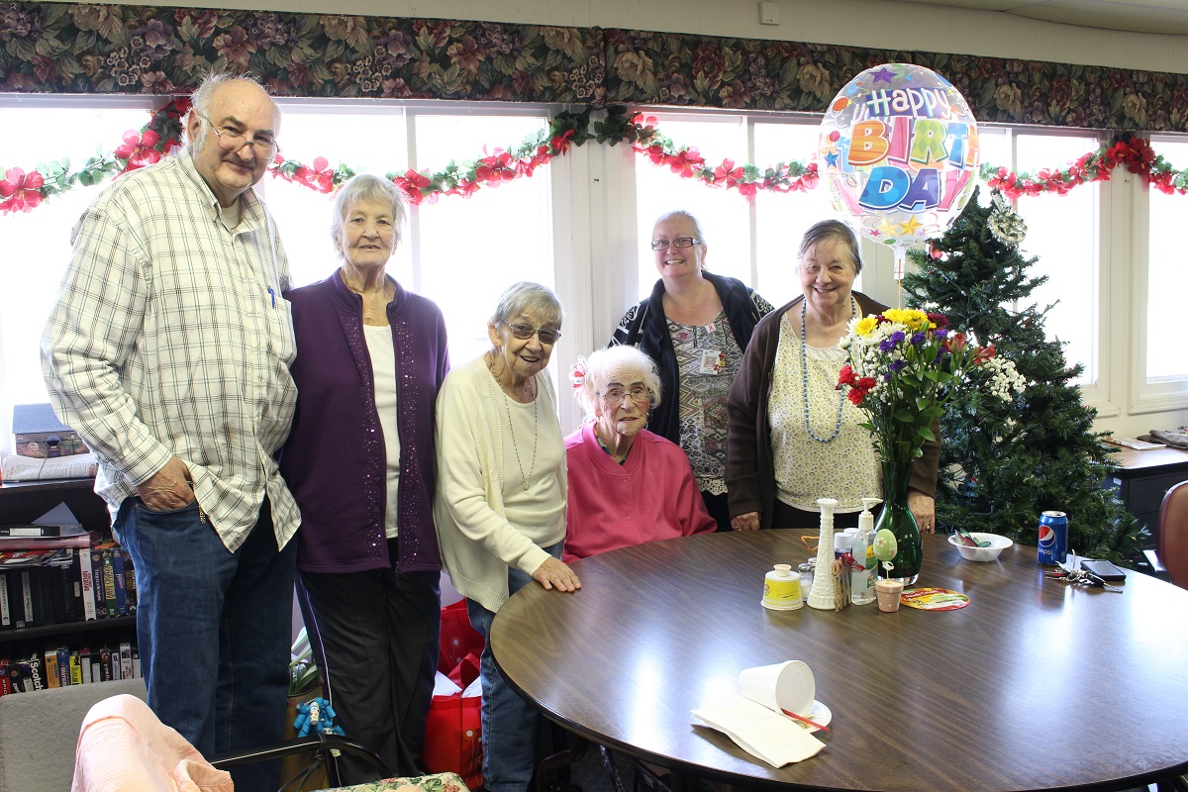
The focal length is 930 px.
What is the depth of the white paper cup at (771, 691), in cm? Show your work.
Endpoints: (737, 687), (815, 687)
Real span ≈ 12.1 cm
Apparent span = 815 - 737 = 78 px
Depth = focal length * real span / apparent span = 930 * 12.1 / 78 = 144.3 cm
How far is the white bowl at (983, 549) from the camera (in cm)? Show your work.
Endpoints: (948, 542), (1013, 542)
Real span ≈ 15.3 cm
Apparent span = 1013 - 948 = 65 px
Depth = focal length * real span / apparent span = 930 * 15.3 / 65 = 218.9 cm
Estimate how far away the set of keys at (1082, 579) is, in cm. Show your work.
Endpoints: (1044, 576), (1120, 588)
Real span ≈ 16.9 cm
Apparent span = sqrt((1120 - 1044)^2 + (588 - 576)^2) = 77 px
Depth = focal length * real span / apparent span = 930 * 16.9 / 77 = 204.1 cm
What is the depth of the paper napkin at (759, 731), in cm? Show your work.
Endpoints: (710, 700), (807, 758)
Real span ≈ 16.9 cm
Apparent span = sqrt((807 - 710)^2 + (758 - 700)^2) = 113 px
Depth = focal length * real span / apparent span = 930 * 16.9 / 113 = 139.1 cm
